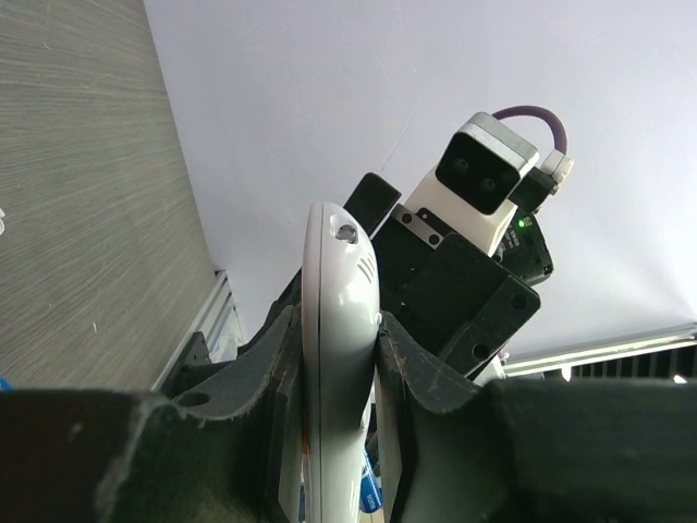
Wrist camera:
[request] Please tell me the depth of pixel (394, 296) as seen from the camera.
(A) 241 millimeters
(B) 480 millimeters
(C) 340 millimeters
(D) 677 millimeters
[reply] A
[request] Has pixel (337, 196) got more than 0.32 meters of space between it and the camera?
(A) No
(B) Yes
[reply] B
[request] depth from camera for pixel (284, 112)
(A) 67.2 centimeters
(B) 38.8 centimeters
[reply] A
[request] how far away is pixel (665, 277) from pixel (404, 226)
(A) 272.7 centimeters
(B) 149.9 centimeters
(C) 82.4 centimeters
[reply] C
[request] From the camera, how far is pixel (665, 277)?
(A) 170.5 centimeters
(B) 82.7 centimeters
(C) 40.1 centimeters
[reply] B
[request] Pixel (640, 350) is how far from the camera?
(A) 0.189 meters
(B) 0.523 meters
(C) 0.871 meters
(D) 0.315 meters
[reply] C
